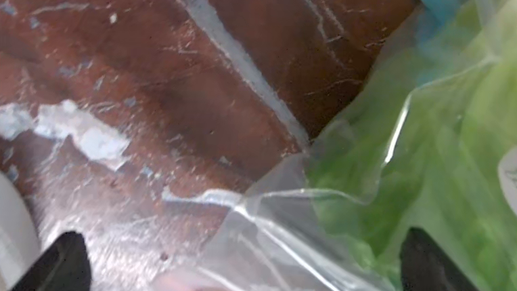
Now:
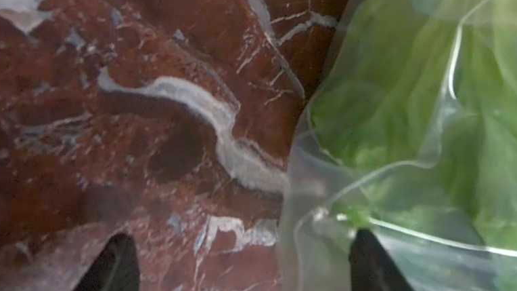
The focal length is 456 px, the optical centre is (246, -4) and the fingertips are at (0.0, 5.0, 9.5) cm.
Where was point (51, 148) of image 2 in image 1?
[133, 237]
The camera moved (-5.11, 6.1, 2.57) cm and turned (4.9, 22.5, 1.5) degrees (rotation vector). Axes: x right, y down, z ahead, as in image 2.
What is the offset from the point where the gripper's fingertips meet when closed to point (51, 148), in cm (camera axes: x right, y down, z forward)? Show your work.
In image 1: (133, 237)
Lens distortion: small, but non-square pixels can throw off triangulation
Depth by eye ≈ 9.8 cm
Right of the camera ≈ -4.2 cm
Down from the camera ≈ 3.1 cm
Offset = (right, down, depth) − fingertips = (-4.2, 3.1, 9.8) − (0.0, 5.0, 9.5) = (-4.2, -1.9, 0.3) cm
Would the fingertips close on that exact spot? maybe
